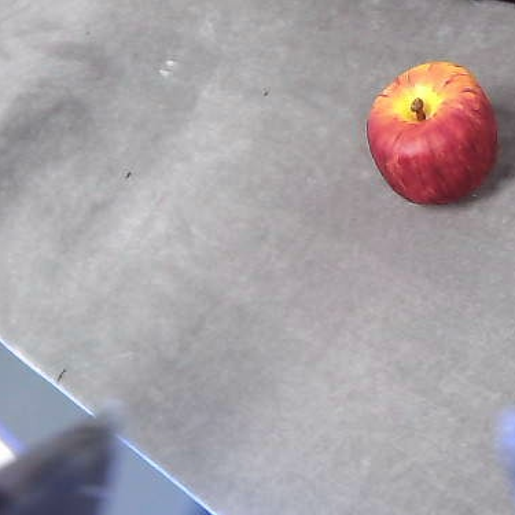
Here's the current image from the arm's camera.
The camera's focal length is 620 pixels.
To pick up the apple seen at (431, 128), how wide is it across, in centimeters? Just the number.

6.6

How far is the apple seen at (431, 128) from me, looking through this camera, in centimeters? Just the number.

31.9

